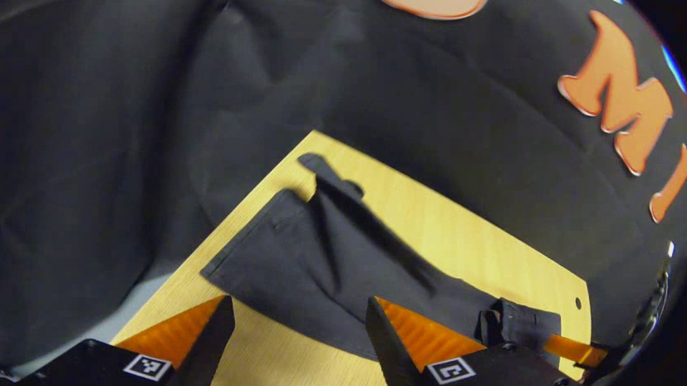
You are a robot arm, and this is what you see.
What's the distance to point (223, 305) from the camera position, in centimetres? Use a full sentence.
In camera coordinates, point (223, 305) has a depth of 12.6 cm.
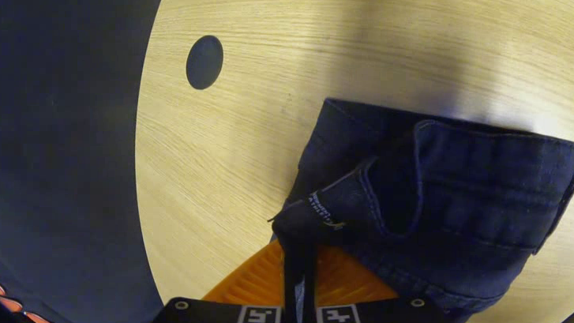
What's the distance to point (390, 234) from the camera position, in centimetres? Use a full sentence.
In camera coordinates, point (390, 234) has a depth of 13.2 cm.
